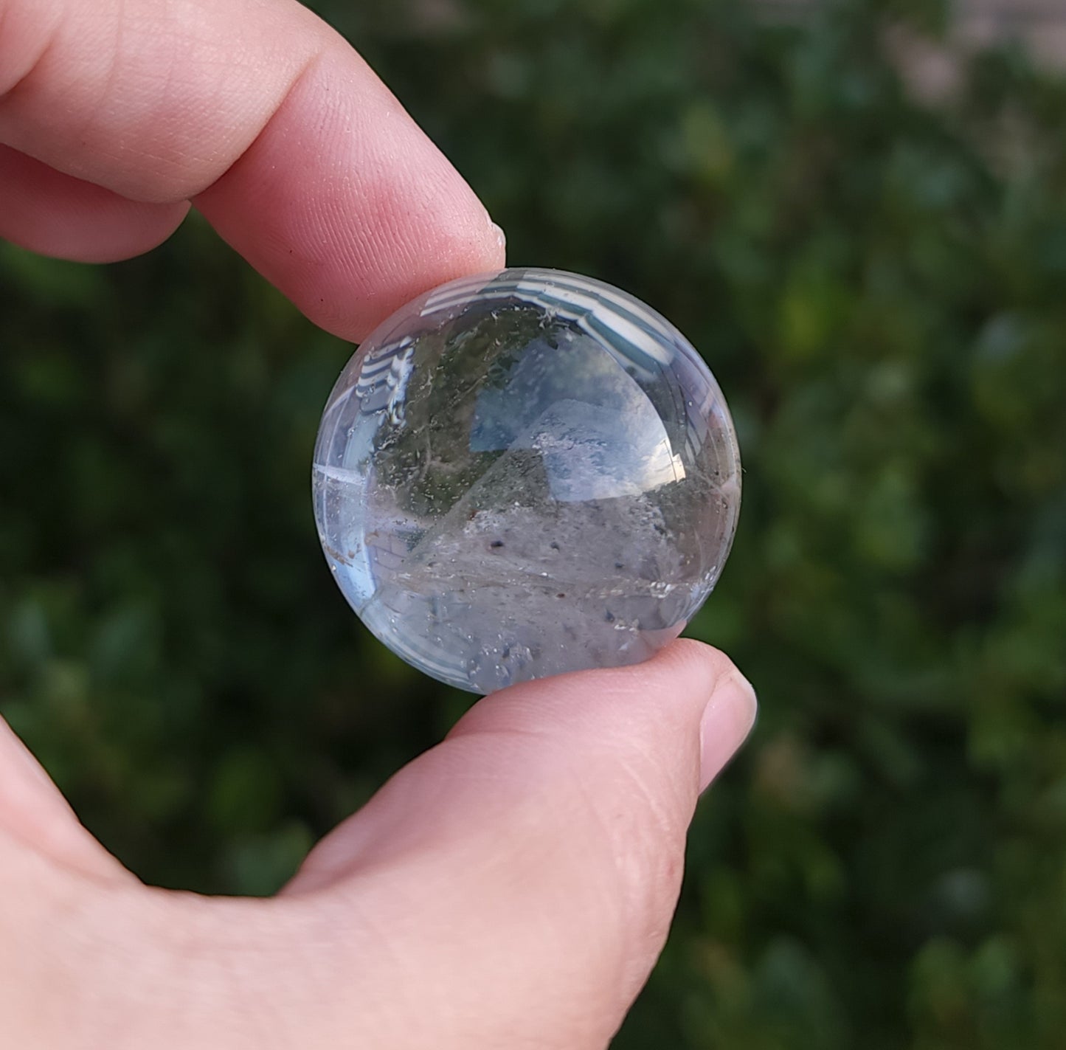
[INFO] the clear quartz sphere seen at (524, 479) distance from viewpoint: 14 centimeters
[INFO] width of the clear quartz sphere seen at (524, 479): 4 centimeters
